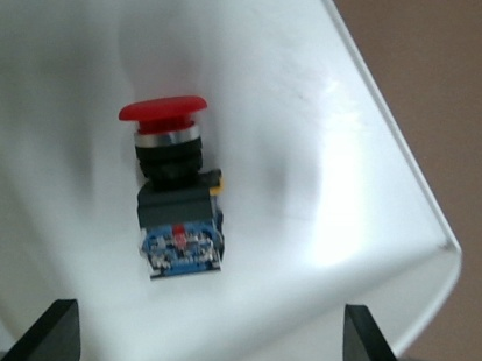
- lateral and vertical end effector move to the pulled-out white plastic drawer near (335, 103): Right: 2 in and up: 3 in.
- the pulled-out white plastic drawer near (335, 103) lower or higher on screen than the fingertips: Higher.
